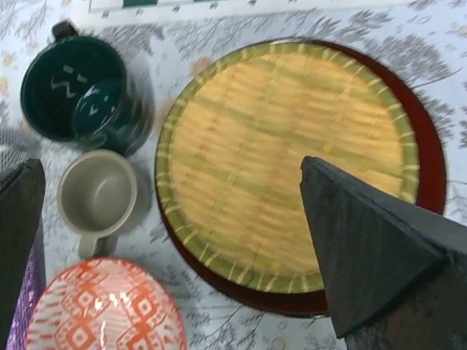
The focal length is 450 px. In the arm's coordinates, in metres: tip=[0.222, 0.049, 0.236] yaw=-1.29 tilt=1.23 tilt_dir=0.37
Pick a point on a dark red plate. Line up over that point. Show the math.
Dark red plate: at (435, 156)
Going straight down, the gripper lands at: (239, 226)
Error right in the picture ≈ 0.133 m
Error up in the picture ≈ 0.041 m
Picture right, in the arm's axes = (cos(yaw), sin(yaw)) = (cos(-1.29), sin(-1.29)) = (0.277, -0.961)
Picture up, in the arm's axes = (-sin(yaw), cos(yaw)) = (0.961, 0.277)
Move = error right * picture right + error up * picture up = 0.133 * (0.277, -0.961) + 0.041 * (0.961, 0.277) = (0.076, -0.116) m
Goal = tip + move = (0.222, 0.049) + (0.076, -0.116) = (0.298, -0.067) m
Length of the move = sqrt(0.076^2 + (-0.116)^2) = 0.139 m
Lined up to begin with (within 0.02 m)? 0.139 >= 0.02, so no
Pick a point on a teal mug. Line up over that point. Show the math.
Teal mug: at (75, 93)
Going straight down, the gripper lands at: (239, 226)
Error right in the picture ≈ -0.147 m
Error up in the picture ≈ 0.123 m
Picture right, in the arm's axes = (cos(yaw), sin(yaw)) = (cos(-1.29), sin(-1.29)) = (0.277, -0.961)
Picture up, in the arm's axes = (-sin(yaw), cos(yaw)) = (0.961, 0.277)
Move = error right * picture right + error up * picture up = -0.147 * (0.277, -0.961) + 0.123 * (0.961, 0.277) = (0.077, 0.175) m
Goal = tip + move = (0.222, 0.049) + (0.077, 0.175) = (0.299, 0.224) m
Length of the move = sqrt(0.077^2 + 0.175^2) = 0.191 m
Lined up to begin with (within 0.02 m)? 0.191 >= 0.02, so no
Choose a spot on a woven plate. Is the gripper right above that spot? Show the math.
Woven plate: at (284, 161)
Going straight down, the gripper lands at: (239, 226)
Error right in the picture ≈ 0.035 m
Error up in the picture ≈ 0.045 m
Picture right, in the arm's axes = (cos(yaw), sin(yaw)) = (cos(-1.29), sin(-1.29)) = (0.277, -0.961)
Picture up, in the arm's axes = (-sin(yaw), cos(yaw)) = (0.961, 0.277)
Move = error right * picture right + error up * picture up = 0.035 * (0.277, -0.961) + 0.045 * (0.961, 0.277) = (0.053, -0.021) m
Goal = tip + move = (0.222, 0.049) + (0.053, -0.021) = (0.275, 0.028) m
Length of the move = sqrt(0.053^2 + (-0.021)^2) = 0.057 m
Lined up (within 0.02 m)? 0.057 >= 0.02, so no
